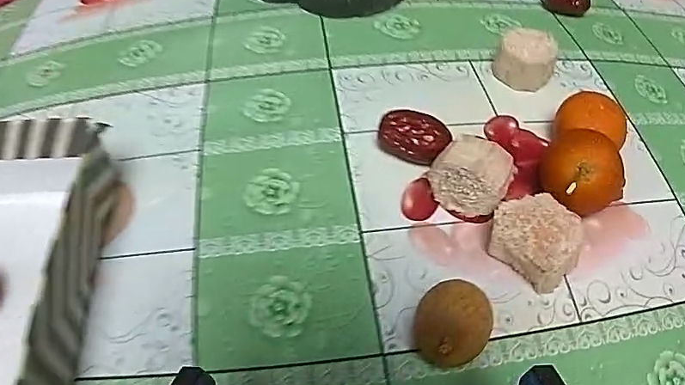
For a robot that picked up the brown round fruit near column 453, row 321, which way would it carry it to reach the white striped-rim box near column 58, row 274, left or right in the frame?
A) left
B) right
A
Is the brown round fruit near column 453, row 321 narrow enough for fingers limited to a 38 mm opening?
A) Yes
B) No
A
